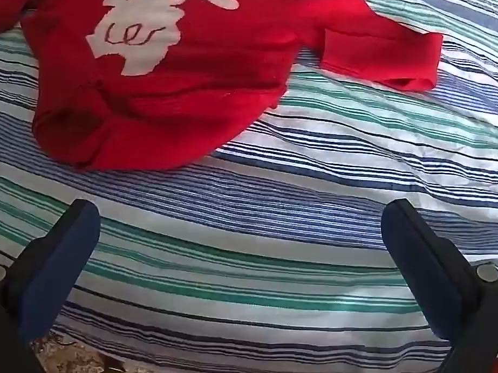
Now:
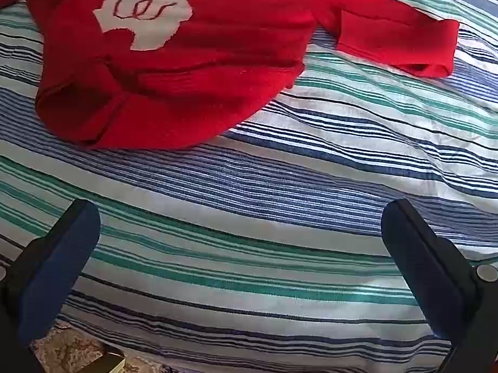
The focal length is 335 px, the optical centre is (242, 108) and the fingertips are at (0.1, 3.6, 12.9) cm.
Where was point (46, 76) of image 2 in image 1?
[42, 101]
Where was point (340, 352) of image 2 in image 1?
[325, 359]
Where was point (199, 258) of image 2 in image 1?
[188, 271]
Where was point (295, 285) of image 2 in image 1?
[280, 295]
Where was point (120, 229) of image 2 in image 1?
[113, 245]
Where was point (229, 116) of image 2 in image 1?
[216, 137]
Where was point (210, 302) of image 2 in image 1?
[198, 312]
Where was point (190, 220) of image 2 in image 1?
[179, 236]
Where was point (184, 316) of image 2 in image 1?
[174, 326]
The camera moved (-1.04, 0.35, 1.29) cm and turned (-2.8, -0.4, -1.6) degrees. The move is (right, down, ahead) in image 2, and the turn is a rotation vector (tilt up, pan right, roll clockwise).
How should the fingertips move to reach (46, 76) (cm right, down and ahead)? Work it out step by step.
In image 1: (42, 101)
Lens distortion: too large to triangulate
Estimated depth ≈ 26.7 cm
Right of the camera ≈ -17.9 cm
Down from the camera ≈ -2.9 cm
From the fingertips = (right, down, depth) − fingertips = (-17.9, -2.9, 26.7) − (0.1, 3.6, 12.9) = (-18.0, -6.5, 13.8) cm
Between the fingers? no
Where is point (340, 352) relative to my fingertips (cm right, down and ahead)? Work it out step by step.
In image 1: (325, 359)
Lens distortion: too large to triangulate
Estimated depth ≈ 16.2 cm
Right of the camera ≈ 6.1 cm
Down from the camera ≈ 15.3 cm
From the fingertips = (right, down, depth) − fingertips = (6.1, 15.3, 16.2) − (0.1, 3.6, 12.9) = (6.0, 11.7, 3.3) cm
Between the fingers? no
